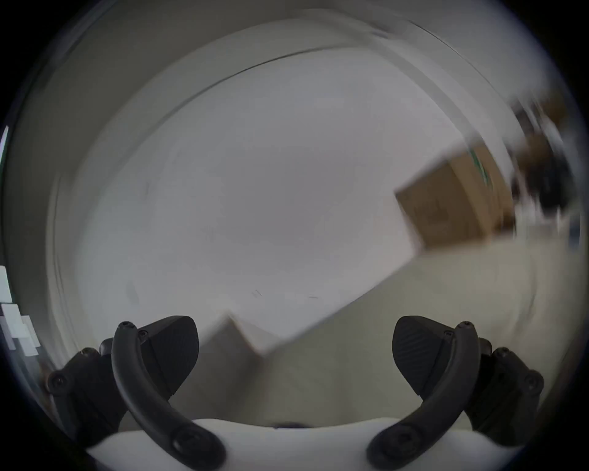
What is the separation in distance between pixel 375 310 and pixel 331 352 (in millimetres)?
307

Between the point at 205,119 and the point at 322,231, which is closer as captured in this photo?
the point at 322,231

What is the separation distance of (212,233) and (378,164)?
1.407 meters

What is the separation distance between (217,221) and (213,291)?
542 millimetres

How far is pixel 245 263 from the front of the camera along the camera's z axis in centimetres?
121.0

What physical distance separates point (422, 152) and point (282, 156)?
125.0cm

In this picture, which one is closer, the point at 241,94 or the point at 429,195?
the point at 429,195

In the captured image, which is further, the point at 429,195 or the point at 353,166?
the point at 353,166

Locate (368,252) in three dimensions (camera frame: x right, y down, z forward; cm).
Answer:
(51.2, 11.4, 114.0)

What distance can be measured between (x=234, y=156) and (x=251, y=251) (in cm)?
81.2

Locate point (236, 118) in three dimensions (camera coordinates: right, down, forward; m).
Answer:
(-0.563, -1.137, 1.376)

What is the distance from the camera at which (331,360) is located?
2.013 ft

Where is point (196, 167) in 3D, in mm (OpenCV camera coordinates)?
(-899, -628, 1352)

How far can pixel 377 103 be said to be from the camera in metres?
1.255

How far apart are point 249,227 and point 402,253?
3.714 ft

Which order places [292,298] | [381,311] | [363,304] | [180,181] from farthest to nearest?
[180,181] → [292,298] → [363,304] → [381,311]

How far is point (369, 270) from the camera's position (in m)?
1.124

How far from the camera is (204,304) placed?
120.3cm

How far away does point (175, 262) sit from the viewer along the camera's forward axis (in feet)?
4.160

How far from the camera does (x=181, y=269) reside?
4.116 ft

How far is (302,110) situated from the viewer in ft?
4.297

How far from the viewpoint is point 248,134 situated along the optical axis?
1.332 m

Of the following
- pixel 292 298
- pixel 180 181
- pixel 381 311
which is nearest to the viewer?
pixel 381 311
